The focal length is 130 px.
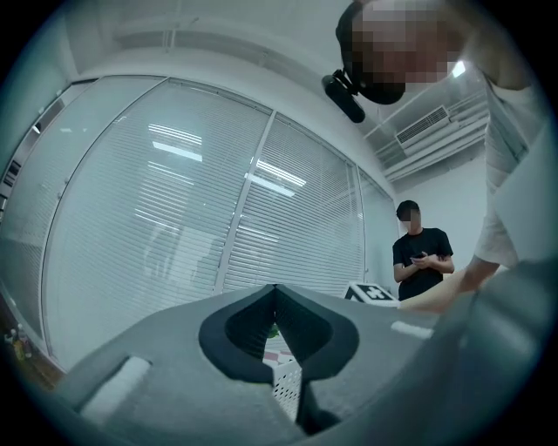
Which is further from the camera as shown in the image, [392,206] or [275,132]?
[392,206]

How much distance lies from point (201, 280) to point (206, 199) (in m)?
0.376

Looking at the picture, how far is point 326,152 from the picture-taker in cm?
117.5

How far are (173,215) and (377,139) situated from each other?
3128mm

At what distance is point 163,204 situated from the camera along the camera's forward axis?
49.1cm

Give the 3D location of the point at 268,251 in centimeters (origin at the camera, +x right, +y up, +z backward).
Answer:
(-5.4, -15.2, -67.0)

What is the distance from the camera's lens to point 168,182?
51.9 centimetres

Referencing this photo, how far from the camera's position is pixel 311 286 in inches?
28.72

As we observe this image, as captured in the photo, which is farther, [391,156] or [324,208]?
[391,156]

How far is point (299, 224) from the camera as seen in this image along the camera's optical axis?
2.629 feet

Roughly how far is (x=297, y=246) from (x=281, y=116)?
1150mm

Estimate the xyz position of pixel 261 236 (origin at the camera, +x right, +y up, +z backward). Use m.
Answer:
(-0.090, -0.075, -0.673)

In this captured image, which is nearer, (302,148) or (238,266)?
(238,266)

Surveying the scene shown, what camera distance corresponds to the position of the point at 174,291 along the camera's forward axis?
432 millimetres

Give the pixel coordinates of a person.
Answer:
[424, 256]

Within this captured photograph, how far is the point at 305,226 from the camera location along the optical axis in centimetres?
81.9

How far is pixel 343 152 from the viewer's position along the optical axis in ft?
4.241

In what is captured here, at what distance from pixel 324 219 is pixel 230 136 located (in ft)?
2.815
